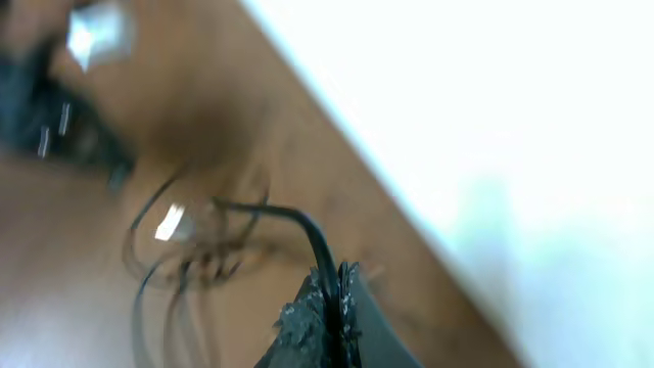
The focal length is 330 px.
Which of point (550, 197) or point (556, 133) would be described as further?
point (550, 197)

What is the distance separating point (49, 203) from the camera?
371mm

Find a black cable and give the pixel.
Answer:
(311, 230)

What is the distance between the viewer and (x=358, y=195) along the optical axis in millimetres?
471

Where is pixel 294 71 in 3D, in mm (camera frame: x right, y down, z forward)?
(-48, -185, 549)

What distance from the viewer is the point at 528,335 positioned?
43.8 centimetres

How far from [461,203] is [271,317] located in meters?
0.28

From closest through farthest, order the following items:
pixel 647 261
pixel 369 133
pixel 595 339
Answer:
1. pixel 647 261
2. pixel 595 339
3. pixel 369 133

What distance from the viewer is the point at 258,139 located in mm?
474

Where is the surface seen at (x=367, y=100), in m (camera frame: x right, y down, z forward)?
(0.067, -0.127, 0.514)

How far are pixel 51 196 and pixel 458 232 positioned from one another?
1.688ft

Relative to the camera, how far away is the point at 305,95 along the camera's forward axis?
0.53m

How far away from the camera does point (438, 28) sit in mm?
369

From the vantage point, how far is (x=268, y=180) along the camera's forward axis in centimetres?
44.9

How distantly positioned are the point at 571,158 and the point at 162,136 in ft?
1.54

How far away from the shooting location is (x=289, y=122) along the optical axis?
500 mm

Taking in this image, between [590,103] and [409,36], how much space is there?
20.7 cm

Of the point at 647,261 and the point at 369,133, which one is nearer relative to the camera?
the point at 647,261
